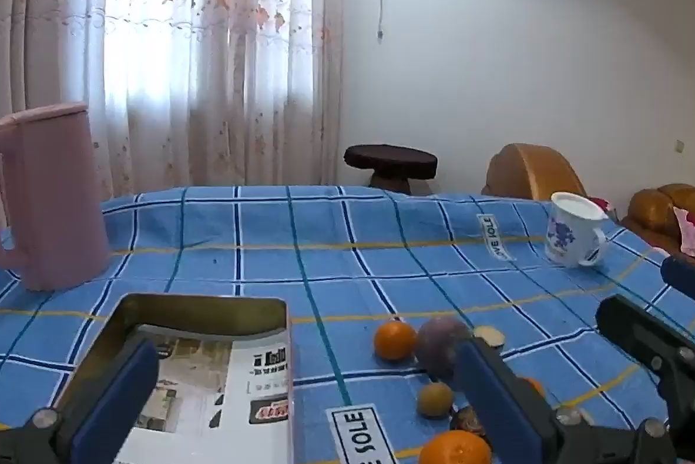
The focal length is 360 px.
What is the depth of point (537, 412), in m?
0.06
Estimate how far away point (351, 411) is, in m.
0.24
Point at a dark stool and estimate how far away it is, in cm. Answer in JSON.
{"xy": [392, 163], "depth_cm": 207.6}
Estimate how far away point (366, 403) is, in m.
0.25
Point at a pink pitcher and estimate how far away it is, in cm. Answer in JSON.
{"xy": [43, 147], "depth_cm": 30.7}
